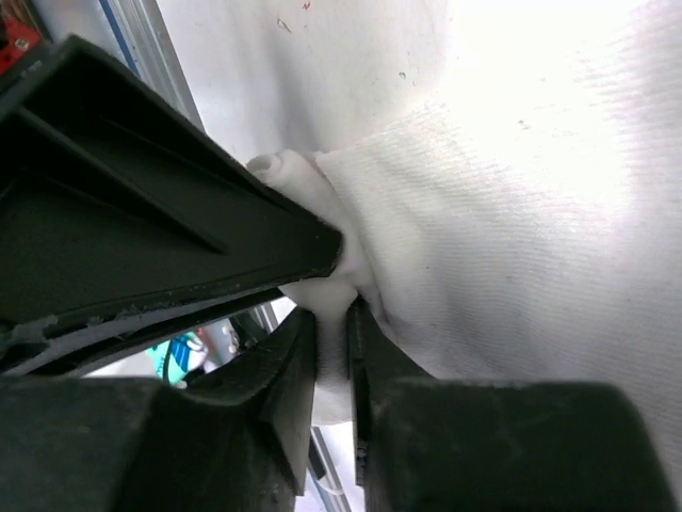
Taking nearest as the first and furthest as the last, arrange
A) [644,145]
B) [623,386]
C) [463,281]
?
[644,145] → [623,386] → [463,281]

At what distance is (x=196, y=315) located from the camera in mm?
114

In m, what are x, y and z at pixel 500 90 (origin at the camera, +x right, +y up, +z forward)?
(0.027, 0.029, 0.074)

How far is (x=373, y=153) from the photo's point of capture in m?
0.109

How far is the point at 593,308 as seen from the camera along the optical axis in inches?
3.15

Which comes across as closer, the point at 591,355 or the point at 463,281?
the point at 591,355

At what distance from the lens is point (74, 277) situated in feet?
0.273

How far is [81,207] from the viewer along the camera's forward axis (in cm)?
9.0

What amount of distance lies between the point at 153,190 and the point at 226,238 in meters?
0.020

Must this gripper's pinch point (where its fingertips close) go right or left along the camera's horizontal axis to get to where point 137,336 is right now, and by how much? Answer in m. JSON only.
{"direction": "left", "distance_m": 0.048}

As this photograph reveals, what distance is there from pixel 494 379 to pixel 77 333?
0.328 feet

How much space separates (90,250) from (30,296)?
14mm

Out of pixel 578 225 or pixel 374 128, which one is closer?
pixel 578 225

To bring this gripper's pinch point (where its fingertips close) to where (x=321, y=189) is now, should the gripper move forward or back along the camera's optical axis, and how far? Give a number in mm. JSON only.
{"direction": "back", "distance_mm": 28}

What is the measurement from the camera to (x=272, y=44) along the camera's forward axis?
0.418ft

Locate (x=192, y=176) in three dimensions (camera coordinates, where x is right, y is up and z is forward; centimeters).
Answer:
(-4.0, 2.0, 10.7)

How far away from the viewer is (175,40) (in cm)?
19.2

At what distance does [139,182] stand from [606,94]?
96 mm

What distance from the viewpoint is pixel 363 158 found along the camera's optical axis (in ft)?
0.366

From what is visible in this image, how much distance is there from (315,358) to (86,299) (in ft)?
0.222

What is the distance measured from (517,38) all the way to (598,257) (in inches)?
1.58

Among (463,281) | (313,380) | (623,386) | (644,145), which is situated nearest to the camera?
(644,145)

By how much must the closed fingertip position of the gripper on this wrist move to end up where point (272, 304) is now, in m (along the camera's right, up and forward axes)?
(-0.047, -0.016, 0.133)

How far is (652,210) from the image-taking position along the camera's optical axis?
6.4cm

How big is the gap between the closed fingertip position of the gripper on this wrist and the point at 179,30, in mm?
139

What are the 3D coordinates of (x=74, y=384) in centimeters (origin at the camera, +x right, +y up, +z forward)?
(-2.3, -1.1, 3.5)
